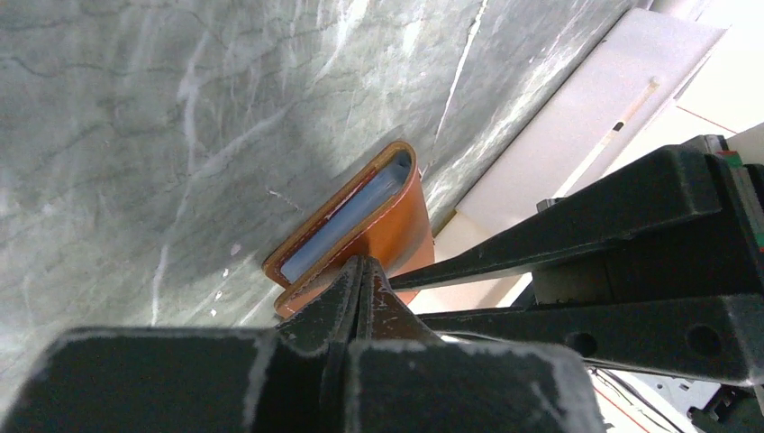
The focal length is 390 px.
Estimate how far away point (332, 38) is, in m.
0.100
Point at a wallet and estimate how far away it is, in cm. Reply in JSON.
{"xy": [369, 221], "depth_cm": 14.3}
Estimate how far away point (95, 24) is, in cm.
6.3
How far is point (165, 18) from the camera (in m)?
0.070
